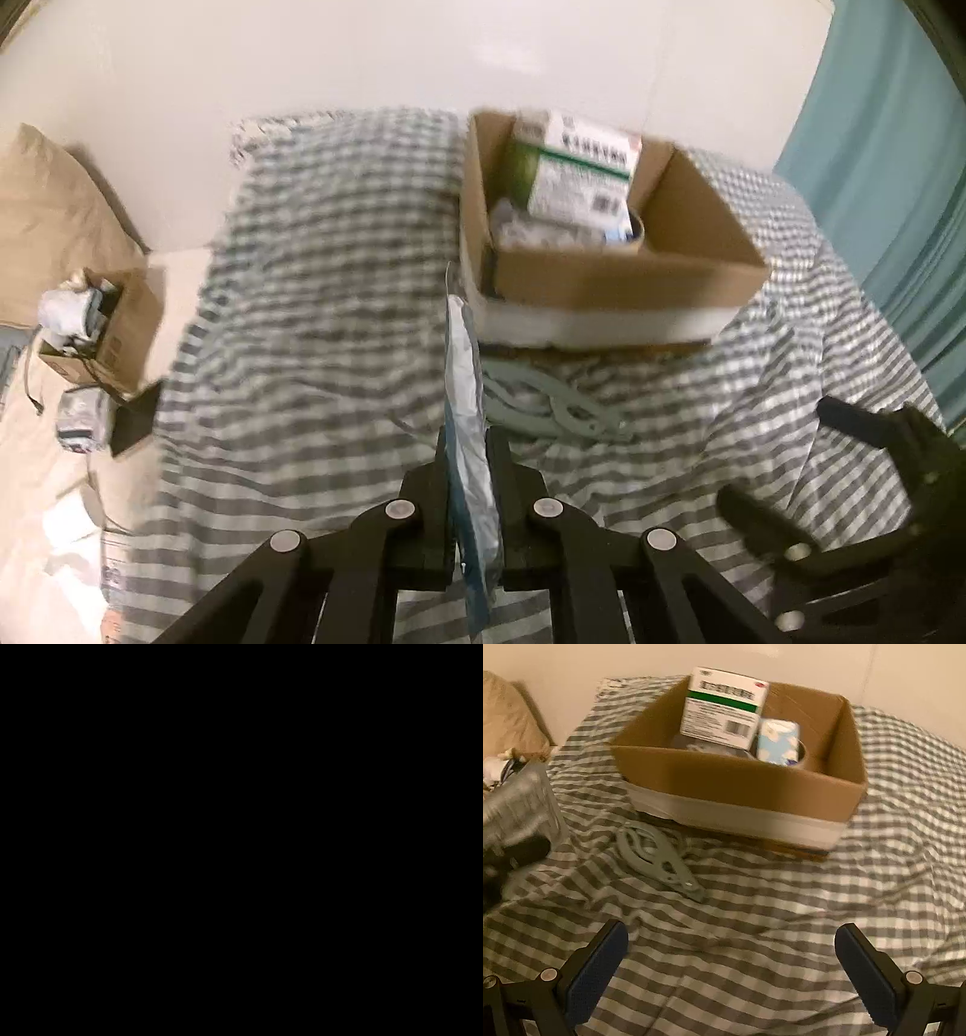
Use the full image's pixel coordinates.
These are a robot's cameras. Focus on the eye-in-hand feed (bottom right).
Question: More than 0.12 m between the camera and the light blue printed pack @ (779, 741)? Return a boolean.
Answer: True

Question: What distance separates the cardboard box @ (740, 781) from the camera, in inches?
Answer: 7 in

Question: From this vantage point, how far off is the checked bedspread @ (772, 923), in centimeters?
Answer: 19 cm

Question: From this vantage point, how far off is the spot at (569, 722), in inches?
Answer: 22 in

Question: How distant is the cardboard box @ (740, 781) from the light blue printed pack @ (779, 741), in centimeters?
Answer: 14 cm

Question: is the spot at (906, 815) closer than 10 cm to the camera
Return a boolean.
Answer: False

